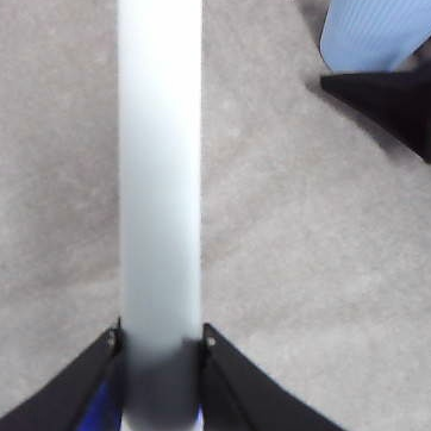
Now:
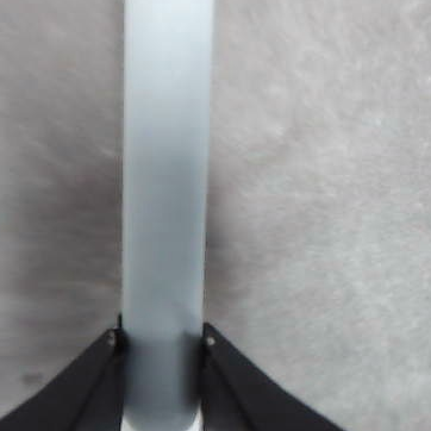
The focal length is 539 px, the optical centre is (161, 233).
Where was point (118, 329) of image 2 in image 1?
on the gripper
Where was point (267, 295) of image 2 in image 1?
[251, 248]
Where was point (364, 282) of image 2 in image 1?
[316, 225]
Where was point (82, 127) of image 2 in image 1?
[100, 162]
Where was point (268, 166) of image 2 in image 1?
[234, 159]
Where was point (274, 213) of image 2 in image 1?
[245, 192]
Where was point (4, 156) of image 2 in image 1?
[52, 194]
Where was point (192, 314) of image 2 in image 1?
moved
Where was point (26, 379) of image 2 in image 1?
hidden
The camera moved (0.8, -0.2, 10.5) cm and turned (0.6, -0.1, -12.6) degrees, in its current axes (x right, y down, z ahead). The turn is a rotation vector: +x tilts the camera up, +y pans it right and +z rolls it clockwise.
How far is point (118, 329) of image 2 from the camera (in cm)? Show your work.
Match in image 1: it moves with the camera, so can't triangulate
Depth by eye ≈ 12.5 cm
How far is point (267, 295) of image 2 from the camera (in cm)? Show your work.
Match in image 1: (251, 248)
Lens distortion: small
With the camera's turn undone = (251, 248) rotated by (-0.6, 0.1, 12.6) degrees = (246, 273)
Parallax in y = 273 − 295 = -22 px
Pixels from centre = 273 − 233 = 40 px
Depth = (focal length × move down − pixels from centre × move ahead) ÷ parallax = (539 × (-0.2) − 40 × 10.5) ÷ (-22) = (-107.8 − 420) ÷ (-22) = -527.8 ÷ (-22) = 24.0 cm
